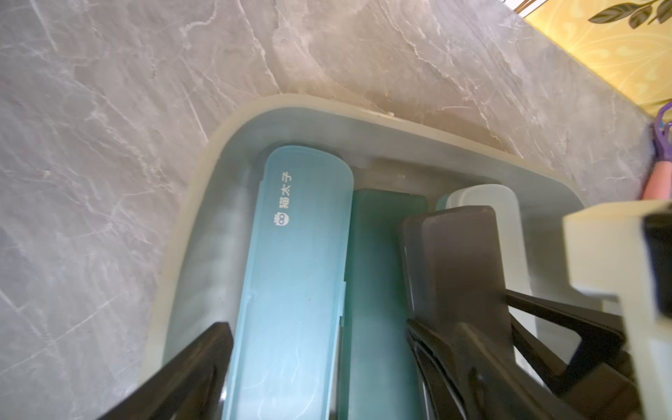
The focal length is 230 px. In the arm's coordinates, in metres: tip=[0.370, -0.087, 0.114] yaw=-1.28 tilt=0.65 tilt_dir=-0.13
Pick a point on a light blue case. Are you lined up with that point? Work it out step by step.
Light blue case: pixel (281, 371)
Spot straight below the gripper: (303, 290)
Error right in the image ≈ -0.015 m
Error up in the image ≈ -0.052 m
Image right, in the arm's axes = (cos(yaw), sin(yaw)) = (cos(-1.28), sin(-1.28)) = (0.287, -0.958)
Image up, in the arm's axes = (-sin(yaw), cos(yaw)) = (0.958, 0.287)
Move = error right × image right + error up × image up = -0.015 × (0.287, -0.958) + (-0.052) × (0.958, 0.287) = (-0.054, -0.001) m
New position = tip + move = (0.370, -0.087) + (-0.054, -0.001) = (0.316, -0.088) m
Length of the move = √((-0.054)² + (-0.001)²) = 0.054 m
Lined up (within 0.02 m)? 0.054 ≥ 0.02, so no
